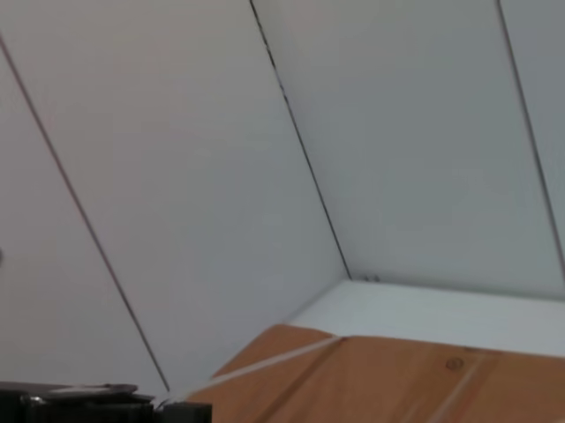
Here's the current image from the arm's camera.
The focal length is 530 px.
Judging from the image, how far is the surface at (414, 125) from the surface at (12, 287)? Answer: 568 mm
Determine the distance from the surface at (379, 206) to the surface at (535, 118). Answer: 298 mm
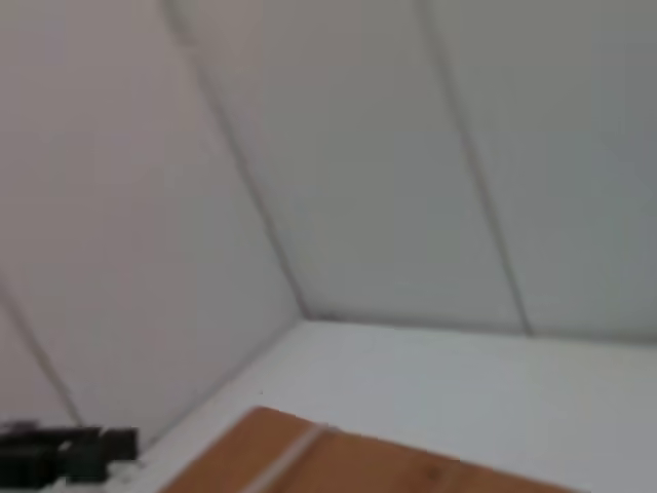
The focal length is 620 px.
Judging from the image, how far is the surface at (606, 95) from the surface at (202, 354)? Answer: 639 mm
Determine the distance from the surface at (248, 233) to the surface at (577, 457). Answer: 595 mm
